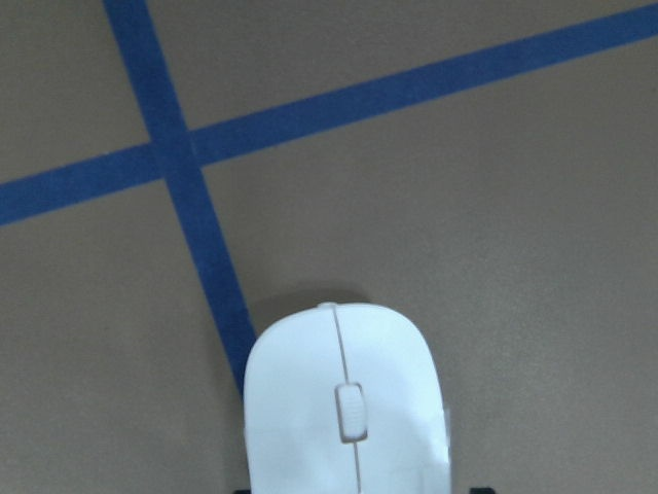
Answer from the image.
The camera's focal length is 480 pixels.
> Tell me how far into the scene the point at (44, 376) sits, measured from the camera.
~14 centimeters
> Work out whether the point at (95, 59) or the point at (547, 263) is the more distant one.
the point at (547, 263)
> Find the depth of the point at (141, 473).
~15 centimeters
